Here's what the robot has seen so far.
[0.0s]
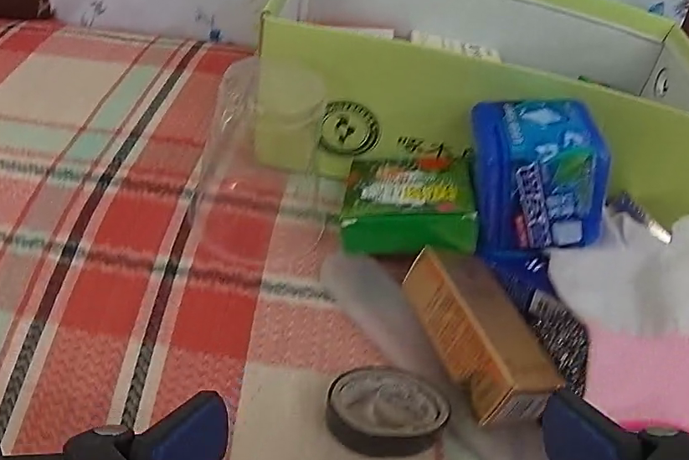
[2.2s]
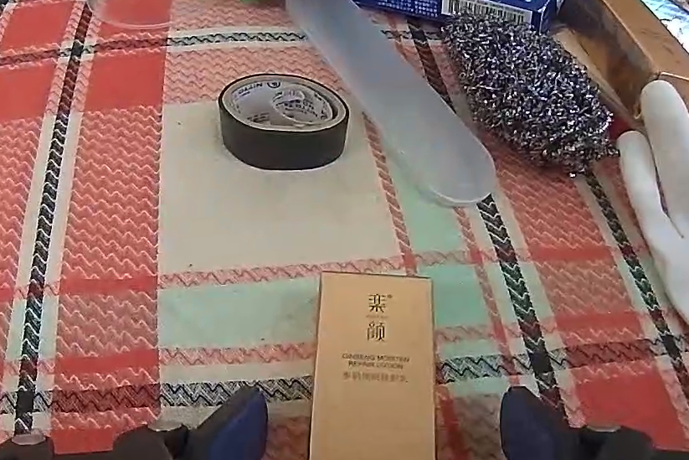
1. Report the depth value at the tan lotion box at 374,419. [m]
0.134m
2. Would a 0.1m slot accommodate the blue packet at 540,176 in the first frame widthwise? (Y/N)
Y
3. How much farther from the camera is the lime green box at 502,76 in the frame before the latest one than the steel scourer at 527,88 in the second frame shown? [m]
0.064m
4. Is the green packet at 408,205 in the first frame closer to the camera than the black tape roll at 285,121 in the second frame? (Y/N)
N
